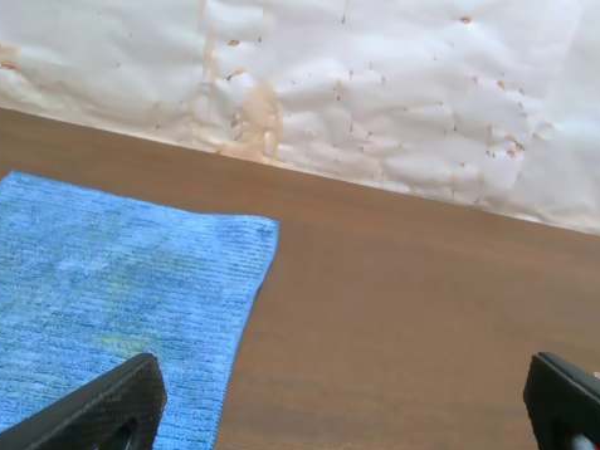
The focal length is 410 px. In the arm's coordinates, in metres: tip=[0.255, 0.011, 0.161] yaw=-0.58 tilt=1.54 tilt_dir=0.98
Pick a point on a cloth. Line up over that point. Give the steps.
Cloth: pixel (93, 277)
Spot straight below the gripper: below the picture
Gap right in the picture: about -0.183 m
Gap up in the picture: about 0.193 m
Picture right, in the arm's axes = (cos(yaw), sin(yaw)) = (cos(-0.58), sin(-0.58)) = (0.836, -0.548)
Picture up, in the arm's axes = (-sin(yaw), cos(yaw)) = (0.548, 0.836)
Move = gap right * picture right + gap up * picture up = -0.183 * (0.836, -0.548) + 0.193 * (0.548, 0.836) = (-0.047, 0.262) m
Target = tip + move = (0.255, 0.011) + (-0.047, 0.262) = (0.208, 0.273) m
Length of the move = sqrt((-0.047)^2 + 0.262^2) = 0.266 m
Lined up before moving (within 0.02 m)? 0.266 >= 0.02, so no
